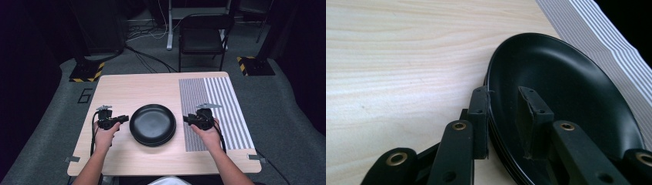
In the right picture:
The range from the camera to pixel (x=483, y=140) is 8 centimetres.
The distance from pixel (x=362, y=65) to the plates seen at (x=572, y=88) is 26 centimetres.
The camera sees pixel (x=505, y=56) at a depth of 20 centimetres.
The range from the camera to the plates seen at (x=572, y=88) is 23 centimetres.
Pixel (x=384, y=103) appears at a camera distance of 16 centimetres.
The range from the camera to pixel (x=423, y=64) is 19 centimetres.
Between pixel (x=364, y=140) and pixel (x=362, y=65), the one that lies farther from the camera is pixel (x=362, y=65).
